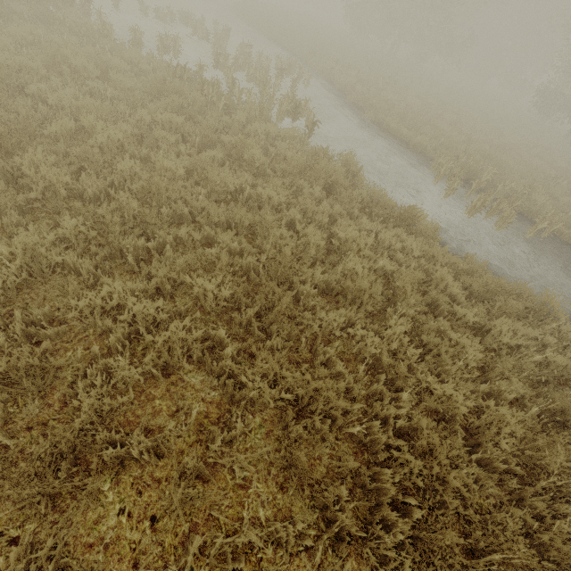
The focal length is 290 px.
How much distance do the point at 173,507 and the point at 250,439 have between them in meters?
1.07

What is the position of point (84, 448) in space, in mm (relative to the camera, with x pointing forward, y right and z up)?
(2527, -1781, -1441)

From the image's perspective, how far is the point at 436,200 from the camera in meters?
9.16

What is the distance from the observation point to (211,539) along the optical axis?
8.16ft

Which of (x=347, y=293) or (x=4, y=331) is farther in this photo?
(x=347, y=293)

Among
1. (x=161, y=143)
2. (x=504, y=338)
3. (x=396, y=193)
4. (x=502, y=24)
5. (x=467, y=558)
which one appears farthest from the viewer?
(x=502, y=24)

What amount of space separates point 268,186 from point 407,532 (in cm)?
534

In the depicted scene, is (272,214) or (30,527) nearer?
(30,527)

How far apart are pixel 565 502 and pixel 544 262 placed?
7070 mm

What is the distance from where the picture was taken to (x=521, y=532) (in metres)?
2.88

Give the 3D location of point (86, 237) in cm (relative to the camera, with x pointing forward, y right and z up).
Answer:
(425, -296, 71)

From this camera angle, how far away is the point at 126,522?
7.93 ft

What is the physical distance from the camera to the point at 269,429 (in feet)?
10.5

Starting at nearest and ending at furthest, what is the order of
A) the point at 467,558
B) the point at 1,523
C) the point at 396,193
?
the point at 1,523, the point at 467,558, the point at 396,193

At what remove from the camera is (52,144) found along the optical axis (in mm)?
4941

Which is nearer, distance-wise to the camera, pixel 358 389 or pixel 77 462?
pixel 77 462

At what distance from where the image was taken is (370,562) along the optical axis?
2.48 metres

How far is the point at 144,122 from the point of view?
6594 mm

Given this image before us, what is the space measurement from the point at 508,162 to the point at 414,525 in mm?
15014

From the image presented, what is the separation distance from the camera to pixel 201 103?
7.61 m

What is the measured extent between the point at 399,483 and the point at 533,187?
11.9m

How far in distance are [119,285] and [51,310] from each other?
827 millimetres
